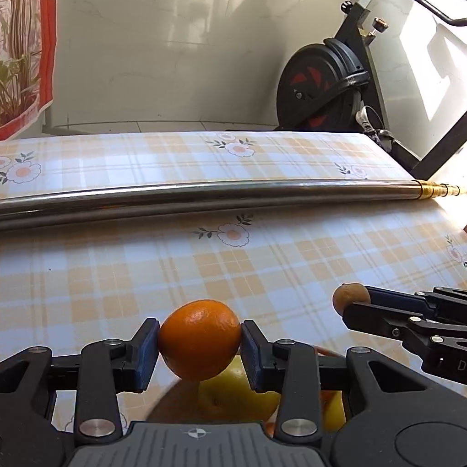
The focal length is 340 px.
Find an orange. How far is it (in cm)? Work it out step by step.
Pixel: (200, 336)
Edges: (170, 369), (230, 309)
Size in the image = √((230 - 170)² + (369 - 309)²) = 85 px
True size ≈ 3.5 cm
Distance from the camera = focal length · true size / size in the image = 340 · 3.5 / 85 = 14.0 cm
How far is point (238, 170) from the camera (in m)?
0.392
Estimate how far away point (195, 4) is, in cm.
107.3
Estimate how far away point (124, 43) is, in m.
1.093
